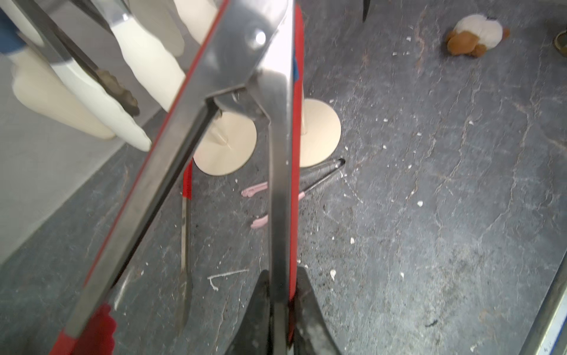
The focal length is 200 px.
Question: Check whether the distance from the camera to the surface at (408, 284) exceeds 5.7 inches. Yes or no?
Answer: yes

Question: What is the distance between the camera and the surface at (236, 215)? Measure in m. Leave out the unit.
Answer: 0.345

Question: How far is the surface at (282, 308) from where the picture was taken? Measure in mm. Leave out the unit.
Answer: 69

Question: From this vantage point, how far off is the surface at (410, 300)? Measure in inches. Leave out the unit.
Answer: 10.1

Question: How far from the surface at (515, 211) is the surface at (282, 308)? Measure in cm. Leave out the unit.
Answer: 37.0

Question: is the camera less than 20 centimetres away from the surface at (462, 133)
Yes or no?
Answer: no

